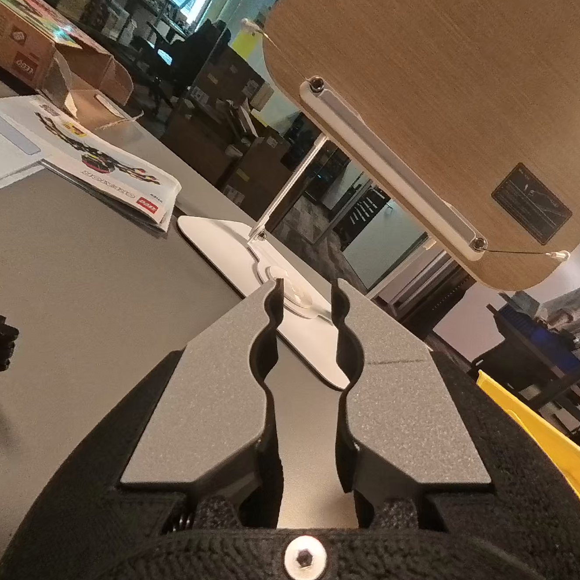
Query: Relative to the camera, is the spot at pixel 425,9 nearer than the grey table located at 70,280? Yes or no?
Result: no
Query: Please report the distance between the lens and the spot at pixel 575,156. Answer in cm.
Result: 31.6 centimeters from the camera.
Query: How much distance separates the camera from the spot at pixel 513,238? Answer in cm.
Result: I'd say 31.9 centimeters.
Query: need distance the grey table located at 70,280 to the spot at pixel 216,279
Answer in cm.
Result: Estimated: 12.4 centimeters.
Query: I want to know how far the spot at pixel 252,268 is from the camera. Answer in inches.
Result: 14.5 inches, roughly.
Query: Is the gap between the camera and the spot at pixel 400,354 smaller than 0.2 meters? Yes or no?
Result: yes
